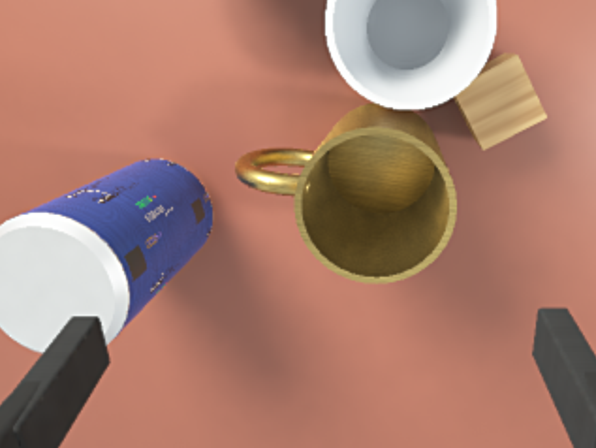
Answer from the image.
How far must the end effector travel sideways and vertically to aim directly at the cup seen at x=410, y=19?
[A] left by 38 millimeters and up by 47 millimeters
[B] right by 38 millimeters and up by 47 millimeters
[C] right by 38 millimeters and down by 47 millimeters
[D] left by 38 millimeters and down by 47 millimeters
[B] right by 38 millimeters and up by 47 millimeters

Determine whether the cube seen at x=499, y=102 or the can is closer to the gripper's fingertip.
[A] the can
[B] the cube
[A] the can

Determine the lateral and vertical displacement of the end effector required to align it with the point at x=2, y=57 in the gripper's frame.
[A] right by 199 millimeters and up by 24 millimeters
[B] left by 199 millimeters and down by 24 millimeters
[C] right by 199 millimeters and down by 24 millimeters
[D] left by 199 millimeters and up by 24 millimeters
[D] left by 199 millimeters and up by 24 millimeters

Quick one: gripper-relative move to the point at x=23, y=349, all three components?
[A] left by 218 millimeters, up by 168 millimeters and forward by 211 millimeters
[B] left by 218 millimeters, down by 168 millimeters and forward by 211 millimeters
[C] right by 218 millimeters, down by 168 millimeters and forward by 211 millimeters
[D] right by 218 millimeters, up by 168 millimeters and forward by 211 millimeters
[B] left by 218 millimeters, down by 168 millimeters and forward by 211 millimeters

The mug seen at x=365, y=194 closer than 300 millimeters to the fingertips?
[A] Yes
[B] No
[A] Yes

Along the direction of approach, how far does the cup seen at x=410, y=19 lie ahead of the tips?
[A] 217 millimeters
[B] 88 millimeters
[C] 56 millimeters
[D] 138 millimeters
[A] 217 millimeters

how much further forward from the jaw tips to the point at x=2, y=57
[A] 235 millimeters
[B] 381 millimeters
[A] 235 millimeters

